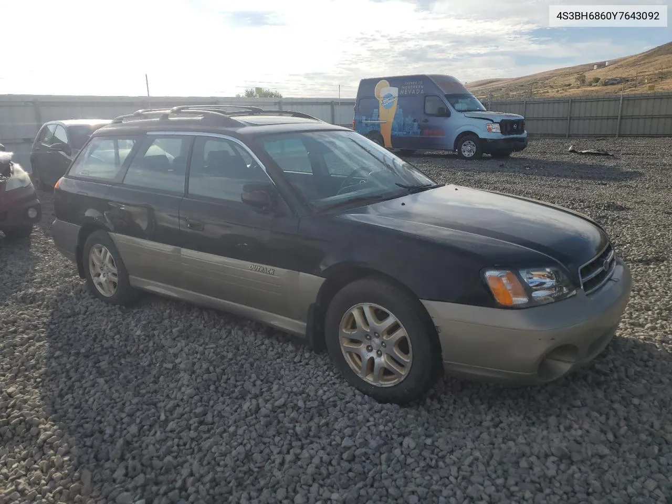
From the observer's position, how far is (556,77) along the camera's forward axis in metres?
75.3

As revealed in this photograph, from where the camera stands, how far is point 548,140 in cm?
2253

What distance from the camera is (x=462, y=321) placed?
2818mm

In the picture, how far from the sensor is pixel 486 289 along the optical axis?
110 inches

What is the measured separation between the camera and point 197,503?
251 cm

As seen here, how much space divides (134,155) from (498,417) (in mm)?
3579

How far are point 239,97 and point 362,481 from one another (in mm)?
22615

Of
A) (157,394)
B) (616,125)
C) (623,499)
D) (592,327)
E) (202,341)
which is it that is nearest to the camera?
(623,499)

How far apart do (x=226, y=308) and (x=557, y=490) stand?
247 centimetres

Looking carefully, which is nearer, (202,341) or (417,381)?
(417,381)

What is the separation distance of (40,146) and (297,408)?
10.5m

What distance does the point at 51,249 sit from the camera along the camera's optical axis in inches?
281

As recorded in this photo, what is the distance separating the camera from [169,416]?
320cm

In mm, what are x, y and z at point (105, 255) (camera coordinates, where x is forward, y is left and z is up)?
(4875, 2080, -31)

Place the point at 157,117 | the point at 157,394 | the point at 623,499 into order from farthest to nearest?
the point at 157,117
the point at 157,394
the point at 623,499

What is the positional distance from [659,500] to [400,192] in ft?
7.83

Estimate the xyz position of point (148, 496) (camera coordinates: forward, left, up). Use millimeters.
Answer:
(2580, 897, -1169)

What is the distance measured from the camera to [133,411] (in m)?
3.27

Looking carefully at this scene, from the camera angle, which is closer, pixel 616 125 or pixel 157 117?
pixel 157 117

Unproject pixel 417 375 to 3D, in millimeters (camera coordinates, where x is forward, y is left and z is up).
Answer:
(2977, -450, -679)

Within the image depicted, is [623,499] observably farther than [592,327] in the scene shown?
No

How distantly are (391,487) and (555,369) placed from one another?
1.07m

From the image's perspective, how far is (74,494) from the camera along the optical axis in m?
2.61
